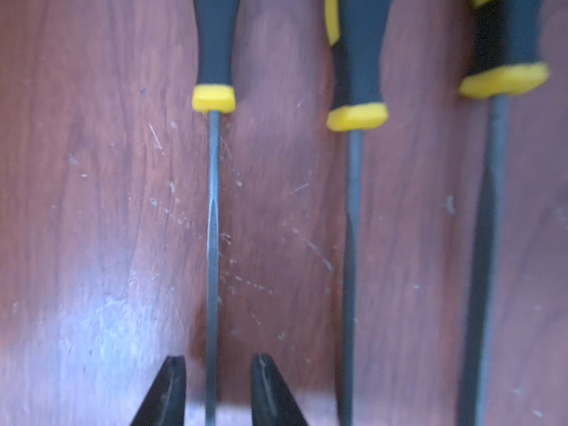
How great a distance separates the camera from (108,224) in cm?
9.2

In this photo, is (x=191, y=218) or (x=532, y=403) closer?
(x=191, y=218)

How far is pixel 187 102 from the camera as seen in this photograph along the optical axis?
91mm

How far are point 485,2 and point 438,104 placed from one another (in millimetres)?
26

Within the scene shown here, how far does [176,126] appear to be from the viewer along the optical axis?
0.301ft

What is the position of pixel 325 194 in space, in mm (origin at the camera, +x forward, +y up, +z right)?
(102, 6, 12)

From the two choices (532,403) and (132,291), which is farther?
(532,403)

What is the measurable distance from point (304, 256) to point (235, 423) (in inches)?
2.34

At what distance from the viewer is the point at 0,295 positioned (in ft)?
0.293

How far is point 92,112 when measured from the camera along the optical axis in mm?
87

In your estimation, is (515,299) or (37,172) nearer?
(37,172)

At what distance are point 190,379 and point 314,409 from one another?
0.043 metres

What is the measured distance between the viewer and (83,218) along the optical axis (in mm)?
91

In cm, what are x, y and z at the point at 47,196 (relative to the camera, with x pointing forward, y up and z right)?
(8.8, 0.5, -7.8)

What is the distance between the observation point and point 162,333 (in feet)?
0.325

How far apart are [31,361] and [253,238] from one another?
0.290ft

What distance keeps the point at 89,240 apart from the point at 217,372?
0.060m

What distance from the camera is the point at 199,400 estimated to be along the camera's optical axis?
4.09 inches

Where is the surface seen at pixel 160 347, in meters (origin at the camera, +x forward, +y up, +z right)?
(0.100, -0.043, -0.043)

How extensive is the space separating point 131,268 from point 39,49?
0.236ft

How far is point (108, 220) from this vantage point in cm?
9.2
